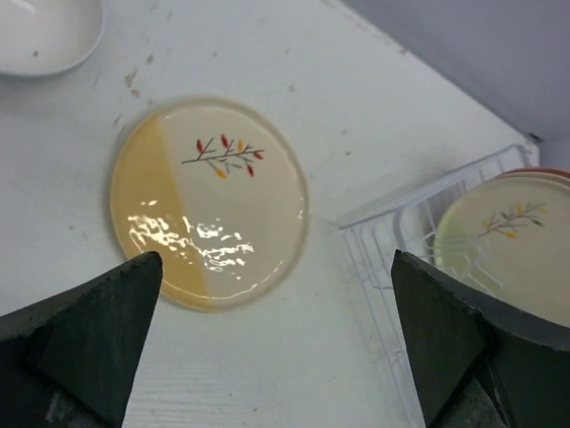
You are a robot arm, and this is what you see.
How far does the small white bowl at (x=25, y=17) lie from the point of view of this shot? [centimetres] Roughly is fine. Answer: Roughly 32 centimetres.
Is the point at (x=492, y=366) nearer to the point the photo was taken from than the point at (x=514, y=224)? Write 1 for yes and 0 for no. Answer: 1
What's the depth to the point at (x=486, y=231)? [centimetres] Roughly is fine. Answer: 50 centimetres from the camera.
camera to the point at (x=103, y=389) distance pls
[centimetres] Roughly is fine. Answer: About 11 centimetres.
